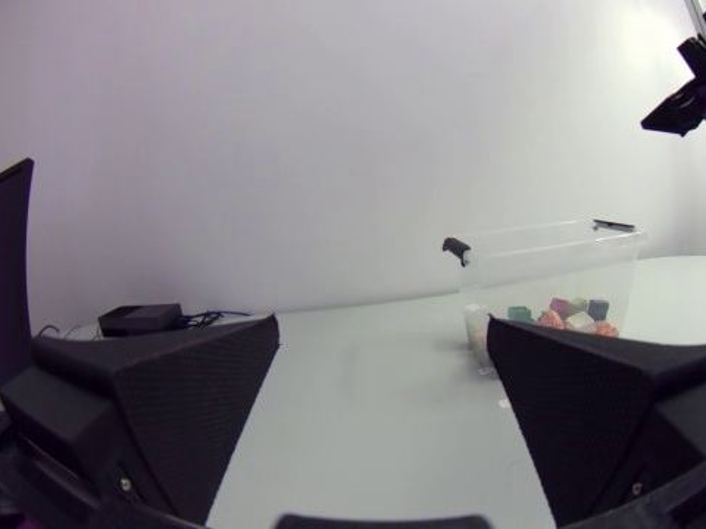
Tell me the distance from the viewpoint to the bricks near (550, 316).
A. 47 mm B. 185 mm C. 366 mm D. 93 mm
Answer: C. 366 mm
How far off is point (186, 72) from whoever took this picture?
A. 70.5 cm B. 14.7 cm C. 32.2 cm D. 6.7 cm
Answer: A. 70.5 cm
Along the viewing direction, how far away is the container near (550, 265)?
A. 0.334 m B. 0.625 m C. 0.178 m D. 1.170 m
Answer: A. 0.334 m
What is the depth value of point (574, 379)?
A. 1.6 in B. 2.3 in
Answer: B. 2.3 in
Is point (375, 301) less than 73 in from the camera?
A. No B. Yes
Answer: B. Yes
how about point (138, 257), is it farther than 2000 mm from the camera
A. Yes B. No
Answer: B. No
